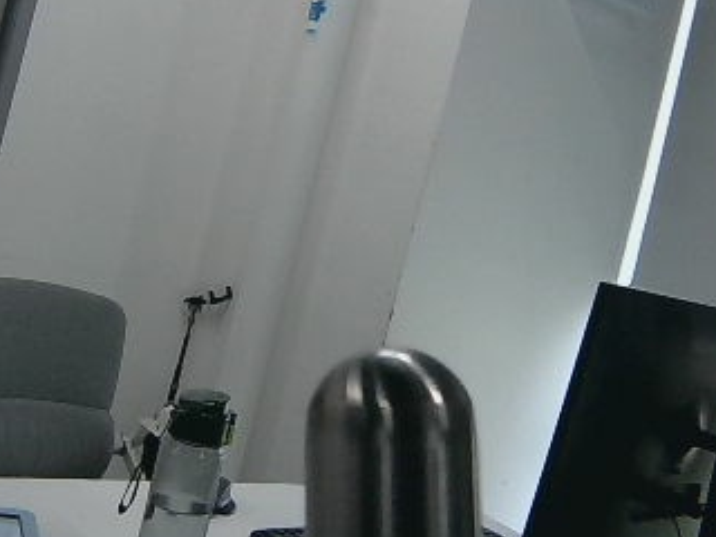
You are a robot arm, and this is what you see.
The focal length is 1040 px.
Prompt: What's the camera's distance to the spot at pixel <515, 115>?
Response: 270 cm

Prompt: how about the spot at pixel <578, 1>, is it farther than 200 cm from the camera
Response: yes

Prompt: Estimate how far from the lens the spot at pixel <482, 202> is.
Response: 268 cm

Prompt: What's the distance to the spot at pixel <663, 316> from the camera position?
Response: 122 cm

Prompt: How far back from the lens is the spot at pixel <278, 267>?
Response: 281 cm

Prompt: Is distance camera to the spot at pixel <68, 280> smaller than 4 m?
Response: yes

